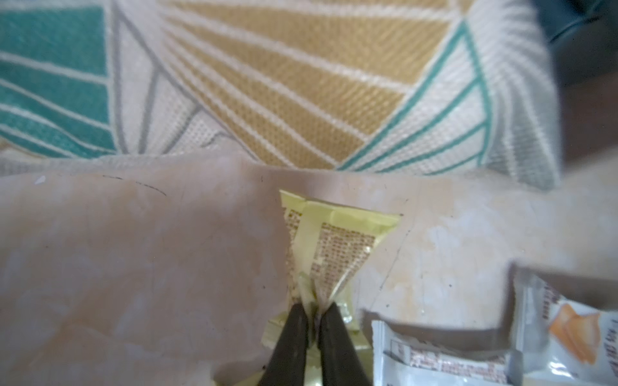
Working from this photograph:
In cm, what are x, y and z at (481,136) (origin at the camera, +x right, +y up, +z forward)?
(5.0, 1.5, 6.5)

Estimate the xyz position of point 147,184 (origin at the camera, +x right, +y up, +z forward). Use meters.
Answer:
(-0.115, 0.004, 0.151)

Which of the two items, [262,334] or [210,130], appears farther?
[262,334]

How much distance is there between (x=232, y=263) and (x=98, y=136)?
0.095 m

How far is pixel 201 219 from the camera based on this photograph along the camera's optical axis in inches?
5.79

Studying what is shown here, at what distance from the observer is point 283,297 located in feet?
0.452

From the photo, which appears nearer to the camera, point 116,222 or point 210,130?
point 210,130

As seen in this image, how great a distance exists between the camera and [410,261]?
0.145 meters

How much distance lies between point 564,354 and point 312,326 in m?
0.144

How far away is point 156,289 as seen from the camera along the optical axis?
13.7 cm

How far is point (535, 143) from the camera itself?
68 millimetres

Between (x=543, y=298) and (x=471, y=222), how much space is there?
0.169ft

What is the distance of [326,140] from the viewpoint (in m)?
0.065

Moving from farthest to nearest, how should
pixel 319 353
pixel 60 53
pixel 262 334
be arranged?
pixel 262 334, pixel 319 353, pixel 60 53

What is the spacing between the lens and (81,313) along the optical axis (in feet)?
0.436

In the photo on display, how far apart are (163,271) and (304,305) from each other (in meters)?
0.107

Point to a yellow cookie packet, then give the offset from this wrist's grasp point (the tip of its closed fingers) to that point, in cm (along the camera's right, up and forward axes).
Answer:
[334,247], offset (0.9, 2.9, -0.6)

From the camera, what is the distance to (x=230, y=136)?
0.067 m
